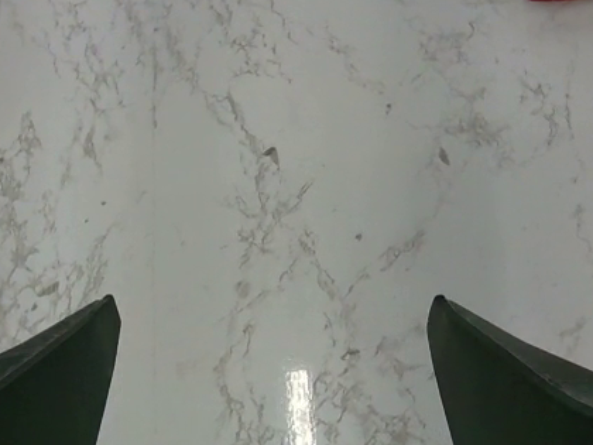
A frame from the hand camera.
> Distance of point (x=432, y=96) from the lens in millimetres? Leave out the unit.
399
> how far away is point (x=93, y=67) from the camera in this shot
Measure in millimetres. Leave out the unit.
525
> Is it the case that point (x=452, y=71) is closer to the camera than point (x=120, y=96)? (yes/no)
Yes
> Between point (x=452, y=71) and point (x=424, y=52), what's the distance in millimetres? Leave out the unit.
26
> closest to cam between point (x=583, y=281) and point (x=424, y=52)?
point (x=583, y=281)
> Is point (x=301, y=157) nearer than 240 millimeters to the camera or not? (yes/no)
No
